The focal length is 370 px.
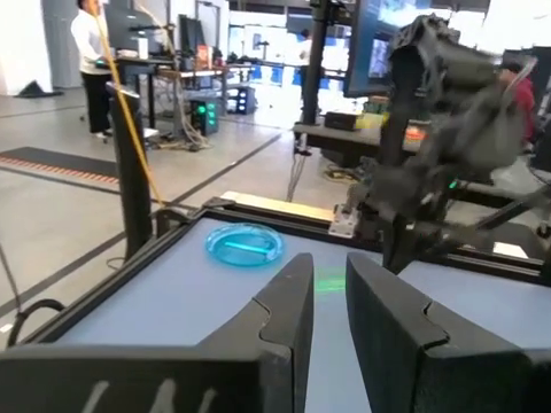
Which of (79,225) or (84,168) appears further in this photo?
(84,168)

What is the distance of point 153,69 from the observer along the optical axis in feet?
13.892

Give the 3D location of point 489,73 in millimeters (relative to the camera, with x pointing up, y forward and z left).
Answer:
(153, 413, -246)

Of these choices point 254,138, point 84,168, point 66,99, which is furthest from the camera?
point 66,99

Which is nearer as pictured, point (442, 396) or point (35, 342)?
point (442, 396)

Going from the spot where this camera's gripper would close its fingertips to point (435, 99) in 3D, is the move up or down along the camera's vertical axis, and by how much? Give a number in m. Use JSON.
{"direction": "up", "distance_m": 0.141}

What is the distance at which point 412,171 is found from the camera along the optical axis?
401mm

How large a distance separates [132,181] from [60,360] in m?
1.840

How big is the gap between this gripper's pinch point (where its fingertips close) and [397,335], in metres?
0.044

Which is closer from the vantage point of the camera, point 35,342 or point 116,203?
point 35,342

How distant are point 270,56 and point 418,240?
16.443 ft

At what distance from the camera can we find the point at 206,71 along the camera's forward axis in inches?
191.22

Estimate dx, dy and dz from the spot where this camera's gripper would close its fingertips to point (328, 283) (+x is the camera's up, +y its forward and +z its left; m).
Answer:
(-0.115, 0.536, -0.078)

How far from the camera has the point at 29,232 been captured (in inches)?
96.90

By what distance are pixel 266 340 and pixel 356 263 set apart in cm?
4.4

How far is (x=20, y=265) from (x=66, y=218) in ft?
1.930

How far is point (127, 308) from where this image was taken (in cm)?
55.1

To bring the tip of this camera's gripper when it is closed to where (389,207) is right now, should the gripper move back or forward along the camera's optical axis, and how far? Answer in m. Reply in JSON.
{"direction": "forward", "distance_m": 0.320}

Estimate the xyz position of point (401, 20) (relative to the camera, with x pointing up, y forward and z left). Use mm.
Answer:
(610, 1194, -412)

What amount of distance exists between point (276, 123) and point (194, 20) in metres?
1.742

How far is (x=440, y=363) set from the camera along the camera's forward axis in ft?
0.166

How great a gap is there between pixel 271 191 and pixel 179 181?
83.6 cm

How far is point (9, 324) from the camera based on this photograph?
170.1 centimetres

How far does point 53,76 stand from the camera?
5.579m

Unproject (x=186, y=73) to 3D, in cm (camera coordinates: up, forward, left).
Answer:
(161.7, 460.2, 107.9)

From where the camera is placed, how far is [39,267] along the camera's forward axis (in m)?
2.117

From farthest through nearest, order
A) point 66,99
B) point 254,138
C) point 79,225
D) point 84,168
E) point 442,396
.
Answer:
point 66,99 → point 254,138 → point 84,168 → point 79,225 → point 442,396
